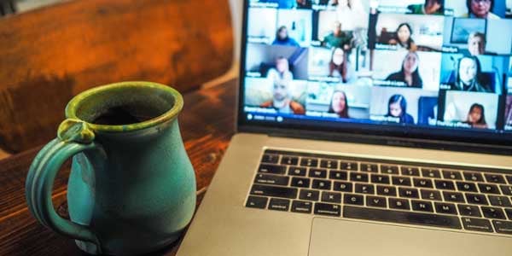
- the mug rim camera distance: 54.2 cm
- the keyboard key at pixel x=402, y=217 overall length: 9.4 cm
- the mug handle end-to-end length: 7.5 cm
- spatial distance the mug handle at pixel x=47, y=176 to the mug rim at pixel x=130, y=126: 6.5 cm
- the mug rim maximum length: 8.5 cm
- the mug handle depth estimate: 52.4 cm
